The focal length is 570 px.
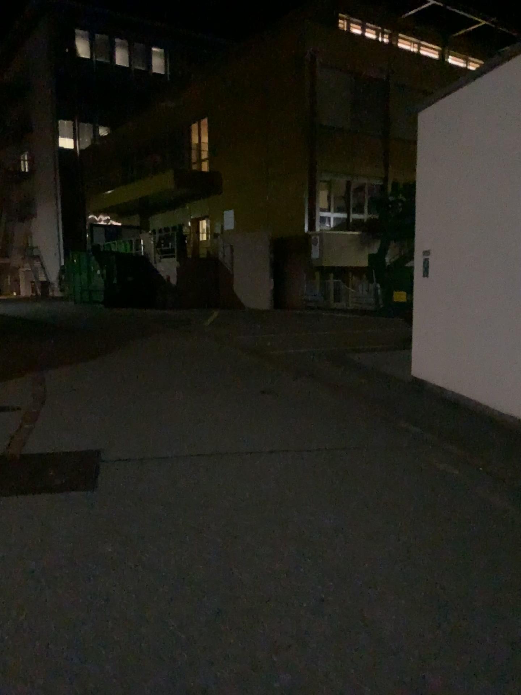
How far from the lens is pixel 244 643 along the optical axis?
7.36ft

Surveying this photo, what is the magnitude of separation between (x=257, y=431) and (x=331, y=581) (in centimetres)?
227

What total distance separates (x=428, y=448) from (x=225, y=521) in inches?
82.0

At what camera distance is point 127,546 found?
2975 mm

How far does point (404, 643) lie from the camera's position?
2268 millimetres

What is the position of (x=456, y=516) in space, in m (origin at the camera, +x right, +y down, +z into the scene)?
(1.19, 1.06, 3.46)

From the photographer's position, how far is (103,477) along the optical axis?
388cm

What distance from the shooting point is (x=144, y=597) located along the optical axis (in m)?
2.52

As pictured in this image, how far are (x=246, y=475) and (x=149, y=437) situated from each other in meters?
1.11

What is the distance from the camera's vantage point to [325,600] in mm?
2539

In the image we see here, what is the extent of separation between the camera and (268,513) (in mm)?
3418

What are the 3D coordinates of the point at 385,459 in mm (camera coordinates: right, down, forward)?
(964, 910, 4387)

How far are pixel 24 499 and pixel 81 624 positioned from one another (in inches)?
56.0

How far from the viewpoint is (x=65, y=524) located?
3209mm

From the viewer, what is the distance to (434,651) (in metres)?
2.23

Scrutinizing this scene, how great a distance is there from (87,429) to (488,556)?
3335 millimetres

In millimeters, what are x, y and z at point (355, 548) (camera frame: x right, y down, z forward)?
(507, 1100, 3023)
